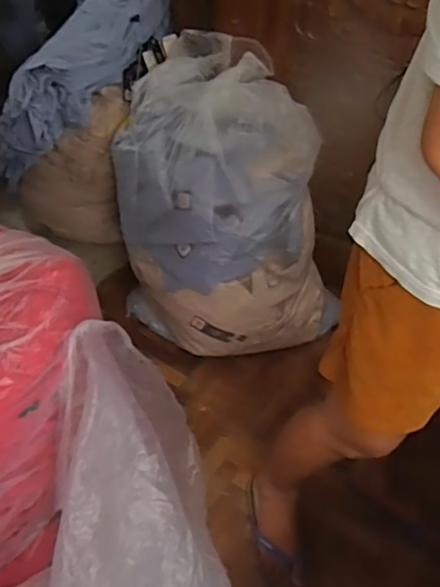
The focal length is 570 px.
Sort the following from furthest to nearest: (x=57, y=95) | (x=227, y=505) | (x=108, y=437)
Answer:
1. (x=57, y=95)
2. (x=227, y=505)
3. (x=108, y=437)

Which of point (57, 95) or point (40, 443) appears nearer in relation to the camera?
point (40, 443)

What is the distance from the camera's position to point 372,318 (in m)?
0.79

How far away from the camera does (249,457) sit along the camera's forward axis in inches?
57.58

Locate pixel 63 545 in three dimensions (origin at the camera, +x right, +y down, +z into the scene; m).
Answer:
(-0.204, 0.329, 0.757)

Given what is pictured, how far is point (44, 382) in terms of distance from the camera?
83.7 centimetres

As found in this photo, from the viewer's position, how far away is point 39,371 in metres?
0.83

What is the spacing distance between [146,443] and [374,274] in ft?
1.39

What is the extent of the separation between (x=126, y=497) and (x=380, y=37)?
119.3 centimetres

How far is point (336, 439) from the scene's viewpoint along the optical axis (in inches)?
38.61

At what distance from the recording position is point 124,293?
1954 millimetres

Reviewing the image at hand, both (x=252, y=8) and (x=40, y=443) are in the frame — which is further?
(x=252, y=8)

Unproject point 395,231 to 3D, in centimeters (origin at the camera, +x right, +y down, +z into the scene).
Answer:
(22.3, -7.9, 71.2)

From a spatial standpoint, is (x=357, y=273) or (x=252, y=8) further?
(x=252, y=8)

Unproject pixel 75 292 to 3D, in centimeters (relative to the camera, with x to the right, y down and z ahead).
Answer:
(-22.7, -0.2, 89.7)

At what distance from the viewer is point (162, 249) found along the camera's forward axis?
4.895ft

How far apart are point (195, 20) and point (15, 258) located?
1.11 meters

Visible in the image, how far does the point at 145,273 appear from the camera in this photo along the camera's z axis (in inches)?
64.26

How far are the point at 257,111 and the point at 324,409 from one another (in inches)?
29.10

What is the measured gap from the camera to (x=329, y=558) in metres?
1.29

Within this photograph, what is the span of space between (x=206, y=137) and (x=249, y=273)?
36.5 centimetres

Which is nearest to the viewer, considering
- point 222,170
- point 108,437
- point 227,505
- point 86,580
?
point 86,580

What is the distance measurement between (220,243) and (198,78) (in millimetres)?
526
